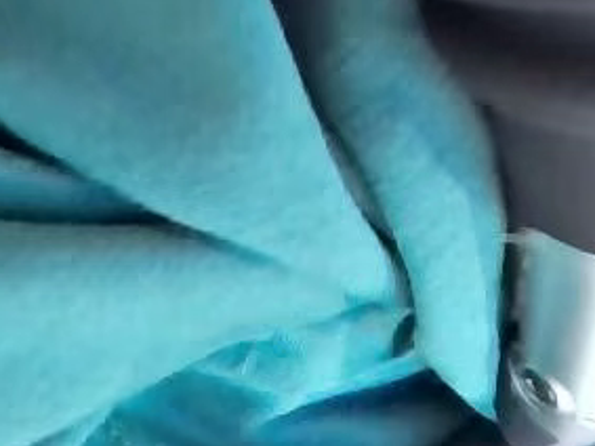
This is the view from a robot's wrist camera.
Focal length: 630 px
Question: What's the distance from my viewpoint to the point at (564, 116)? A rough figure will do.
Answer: 66 millimetres

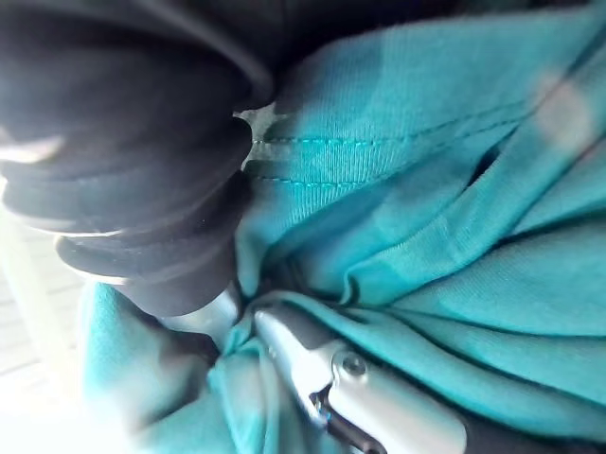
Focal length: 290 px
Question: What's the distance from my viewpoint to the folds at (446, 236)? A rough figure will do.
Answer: 62 millimetres

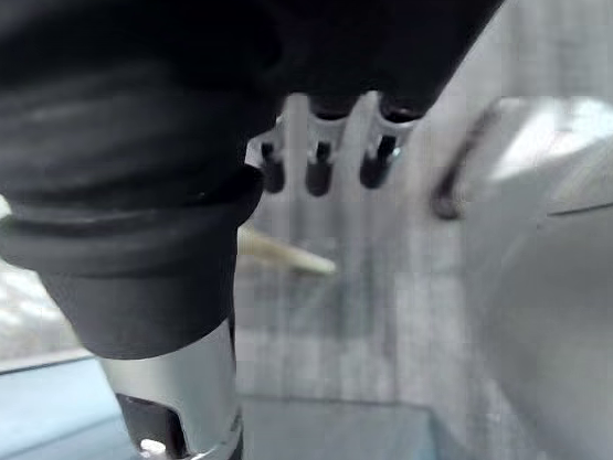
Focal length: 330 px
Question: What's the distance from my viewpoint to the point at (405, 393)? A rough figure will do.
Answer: 534 millimetres

